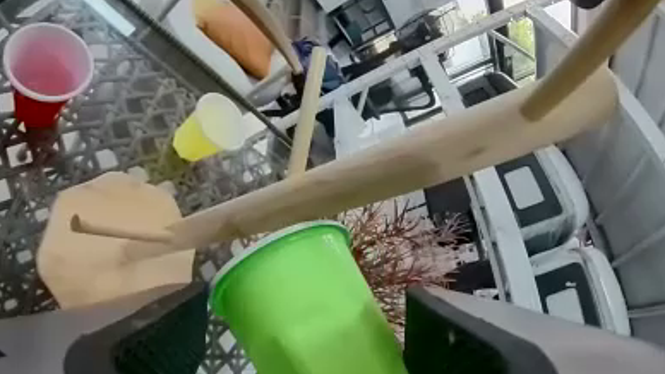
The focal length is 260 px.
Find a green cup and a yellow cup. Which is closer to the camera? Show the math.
Green cup: at (297, 302), depth ≈ 8.0 cm
Yellow cup: at (213, 126), depth ≈ 28.5 cm
Compare the depths: 8.0 < 28.5
Answer: green cup
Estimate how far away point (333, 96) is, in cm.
102.4
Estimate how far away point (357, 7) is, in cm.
341.6
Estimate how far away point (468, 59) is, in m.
4.105
